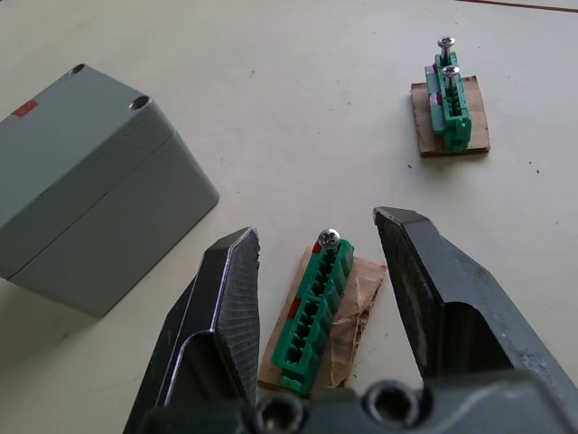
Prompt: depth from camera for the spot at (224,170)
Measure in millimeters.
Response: About 175 mm

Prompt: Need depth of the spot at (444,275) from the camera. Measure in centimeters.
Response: About 7 cm

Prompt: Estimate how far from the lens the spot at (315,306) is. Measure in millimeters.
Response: About 116 mm

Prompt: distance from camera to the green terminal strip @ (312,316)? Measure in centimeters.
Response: About 11 cm

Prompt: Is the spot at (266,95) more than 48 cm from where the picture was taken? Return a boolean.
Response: False

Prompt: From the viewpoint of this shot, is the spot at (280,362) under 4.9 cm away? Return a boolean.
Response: False

